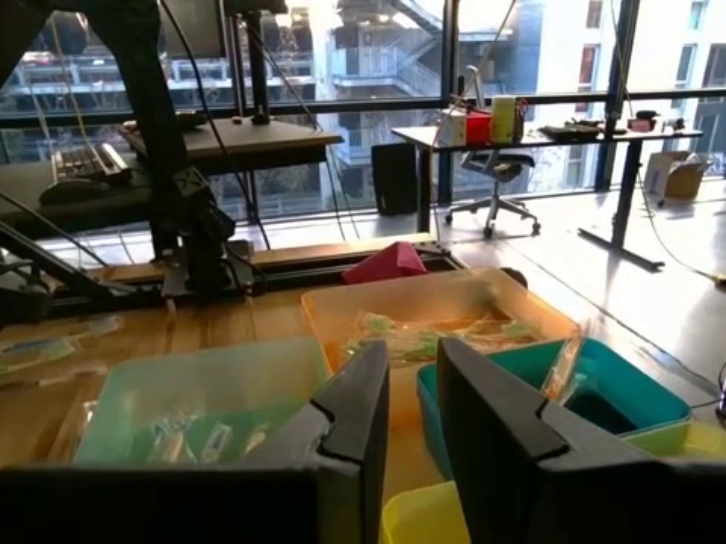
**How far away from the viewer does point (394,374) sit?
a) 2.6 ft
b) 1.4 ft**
b)

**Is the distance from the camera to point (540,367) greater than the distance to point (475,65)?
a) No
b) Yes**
a)

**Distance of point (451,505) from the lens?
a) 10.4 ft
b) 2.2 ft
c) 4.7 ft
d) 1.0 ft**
d)

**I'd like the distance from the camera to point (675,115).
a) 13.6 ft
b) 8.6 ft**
a)

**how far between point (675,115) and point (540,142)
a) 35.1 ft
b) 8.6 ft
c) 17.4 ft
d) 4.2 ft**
b)

